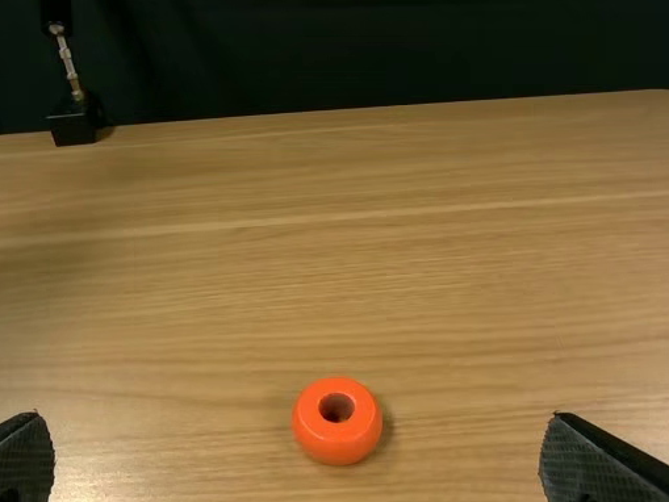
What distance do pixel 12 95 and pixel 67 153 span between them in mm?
245

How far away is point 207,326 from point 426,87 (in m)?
0.513

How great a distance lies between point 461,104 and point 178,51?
37.5cm

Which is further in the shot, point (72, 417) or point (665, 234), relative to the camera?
point (665, 234)

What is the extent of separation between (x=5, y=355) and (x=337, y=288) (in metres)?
0.214

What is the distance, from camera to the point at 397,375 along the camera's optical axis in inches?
11.30

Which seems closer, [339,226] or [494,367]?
[494,367]

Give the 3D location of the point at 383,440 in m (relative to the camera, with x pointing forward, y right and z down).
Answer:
(0.253, 0.024, 0.094)

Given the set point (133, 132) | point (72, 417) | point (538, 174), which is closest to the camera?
point (72, 417)

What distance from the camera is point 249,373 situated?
287 millimetres

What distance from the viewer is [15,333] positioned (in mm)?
313

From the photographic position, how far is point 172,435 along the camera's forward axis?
25.4 centimetres

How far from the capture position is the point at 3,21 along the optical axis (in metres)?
0.624

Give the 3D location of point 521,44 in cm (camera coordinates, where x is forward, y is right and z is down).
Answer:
(67.5, 23.9, -26.7)

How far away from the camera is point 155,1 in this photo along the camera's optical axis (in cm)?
63.3

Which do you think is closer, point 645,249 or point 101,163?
point 645,249

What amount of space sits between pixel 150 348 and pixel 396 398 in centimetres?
14.8

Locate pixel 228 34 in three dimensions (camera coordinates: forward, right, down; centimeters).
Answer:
(65.9, -13.9, -28.4)

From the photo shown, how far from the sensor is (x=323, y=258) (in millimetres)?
373

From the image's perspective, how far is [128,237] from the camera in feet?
1.311

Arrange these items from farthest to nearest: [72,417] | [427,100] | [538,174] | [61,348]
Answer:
[427,100] > [538,174] > [61,348] > [72,417]

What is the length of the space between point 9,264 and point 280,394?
250 millimetres

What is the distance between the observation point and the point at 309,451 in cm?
23.6
